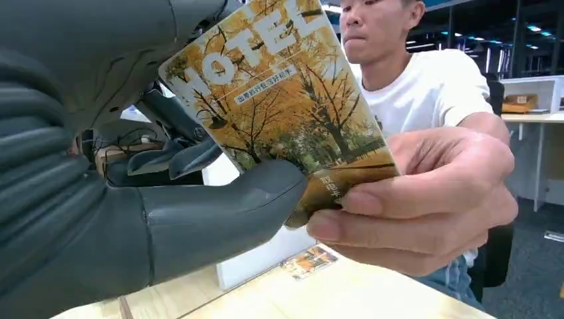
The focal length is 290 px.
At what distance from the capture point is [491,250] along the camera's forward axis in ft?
2.495

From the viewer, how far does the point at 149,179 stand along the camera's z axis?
816 mm

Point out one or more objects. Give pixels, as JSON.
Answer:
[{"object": "card", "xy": [279, 93]}]
